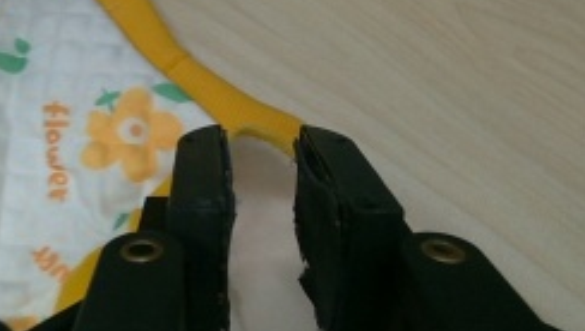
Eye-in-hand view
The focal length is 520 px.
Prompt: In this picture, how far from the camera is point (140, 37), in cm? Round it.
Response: 17 cm.

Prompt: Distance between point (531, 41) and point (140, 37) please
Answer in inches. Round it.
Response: 6 in.

